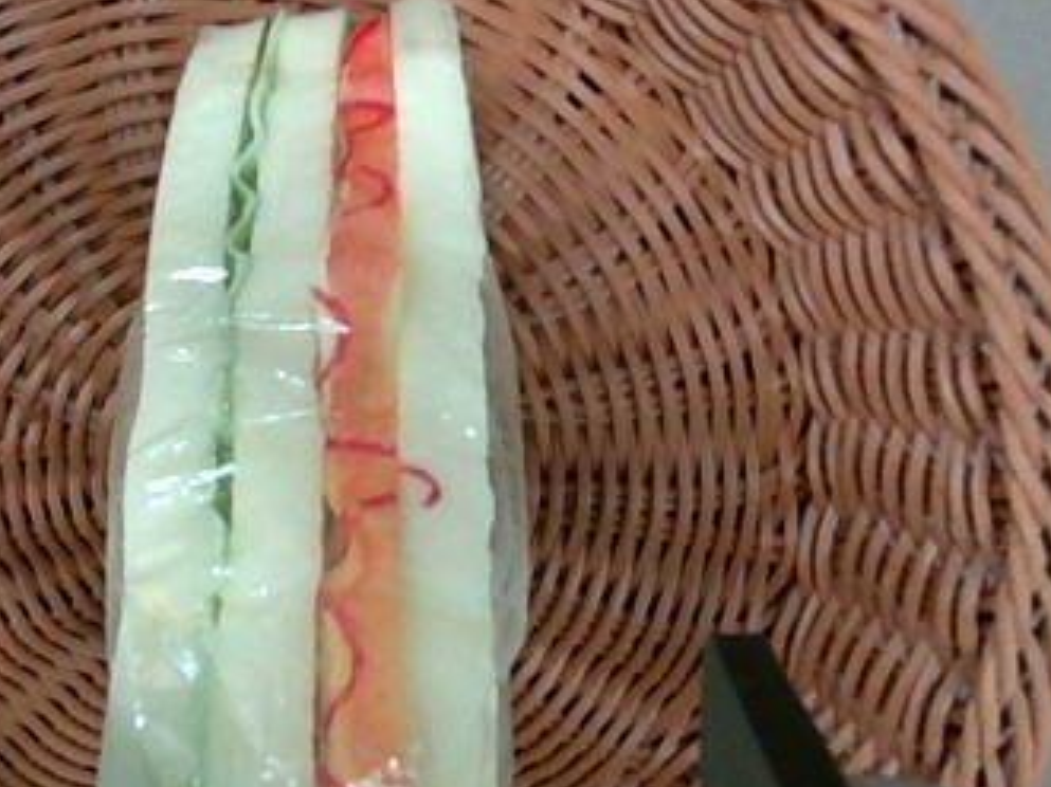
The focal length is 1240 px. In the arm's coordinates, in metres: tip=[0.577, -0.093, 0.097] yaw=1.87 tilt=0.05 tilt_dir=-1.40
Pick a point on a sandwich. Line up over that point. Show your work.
Sandwich: at (312, 528)
Spot straight below the gripper: (349, 651)
Error right in the image ≈ -0.004 m
Error up in the image ≈ 0.019 m
Image right, in the arm's axes = (cos(yaw), sin(yaw)) = (cos(1.87), sin(1.87)) = (-0.295, 0.956)
Image up, in the arm's axes = (-sin(yaw), cos(yaw)) = (-0.956, -0.295)
Move = error right × image right + error up × image up = -0.004 × (-0.295, 0.956) + 0.019 × (-0.956, -0.295) = (-0.017, -0.009) m
Goal = tip + move = (0.577, -0.093) + (-0.017, -0.009) = (0.560, -0.102) m
Distance to move = √((-0.017)² + (-0.009)²) = 0.019 m
Already lined up (within 0.02 m)? 0.019 < 0.02, so yes
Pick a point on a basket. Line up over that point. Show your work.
Basket: at (750, 115)
Spot straight below the gripper: (349, 651)
Error right in the image ≈ 0.065 m
Error up in the image ≈ 0.067 m
Image right, in the arm's axes = (cos(yaw), sin(yaw)) = (cos(1.87), sin(1.87)) = (-0.295, 0.956)
Image up, in the arm's axes = (-sin(yaw), cos(yaw)) = (-0.956, -0.295)
Move = error right × image right + error up × image up = 0.065 × (-0.295, 0.956) + 0.067 × (-0.956, -0.295) = (-0.083, 0.042) m
Goal = tip + move = (0.577, -0.093) + (-0.083, 0.042) = (0.494, -0.051) m
Distance to move = √((-0.083)² + 0.042²) = 0.093 m
Already lined up (within 0.02 m)? 0.093 ≥ 0.02, so no
